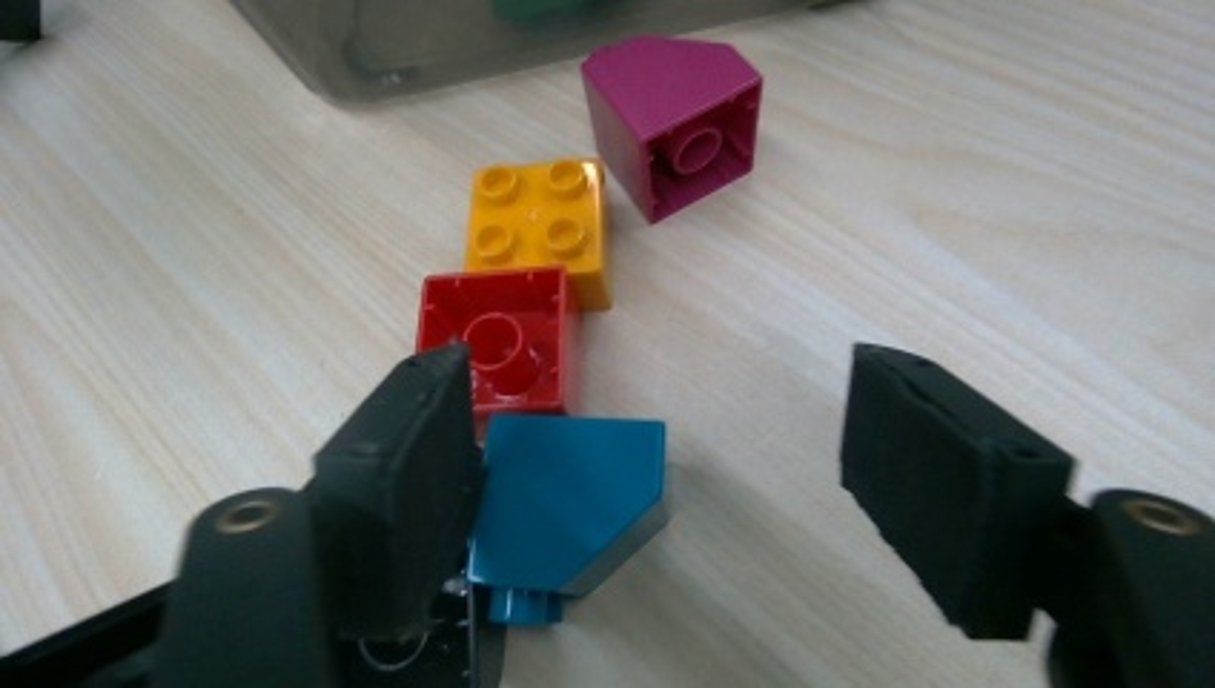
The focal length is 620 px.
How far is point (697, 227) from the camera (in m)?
0.16
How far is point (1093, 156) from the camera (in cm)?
15.2
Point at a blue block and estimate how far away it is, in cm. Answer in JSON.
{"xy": [571, 514], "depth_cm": 10.2}
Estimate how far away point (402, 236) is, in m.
0.17
